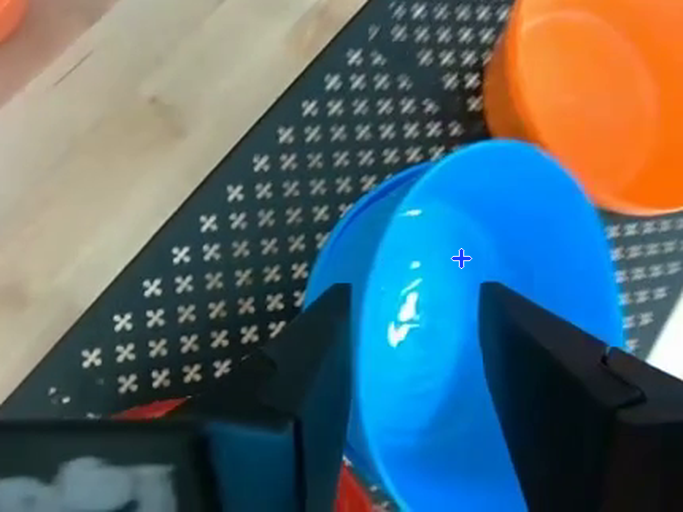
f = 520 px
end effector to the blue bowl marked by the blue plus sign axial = 9.1 cm
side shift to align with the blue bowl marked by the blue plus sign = right: 2.2 cm
